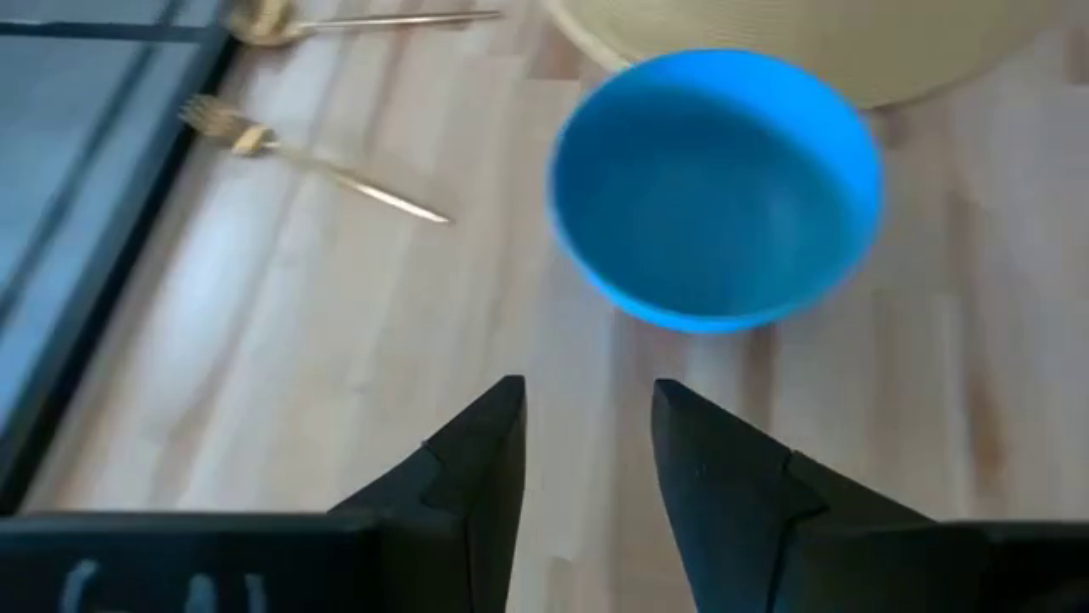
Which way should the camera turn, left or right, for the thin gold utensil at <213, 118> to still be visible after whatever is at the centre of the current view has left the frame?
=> left
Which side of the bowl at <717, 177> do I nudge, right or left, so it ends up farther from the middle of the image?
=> left
